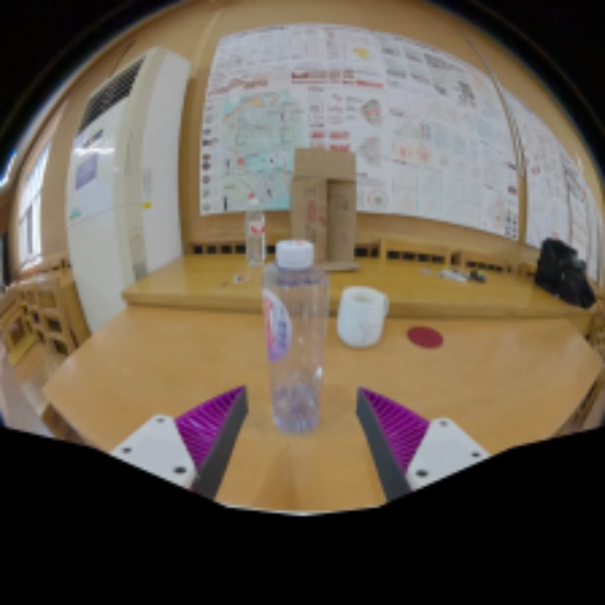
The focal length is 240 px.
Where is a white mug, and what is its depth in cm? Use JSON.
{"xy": [363, 311], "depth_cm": 41.2}
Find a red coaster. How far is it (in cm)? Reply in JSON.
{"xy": [422, 336], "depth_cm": 48.1}
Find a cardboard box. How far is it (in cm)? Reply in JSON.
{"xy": [325, 185], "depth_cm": 69.3}
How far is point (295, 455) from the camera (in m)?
0.242
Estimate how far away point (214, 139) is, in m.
0.813
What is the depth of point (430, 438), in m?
0.081
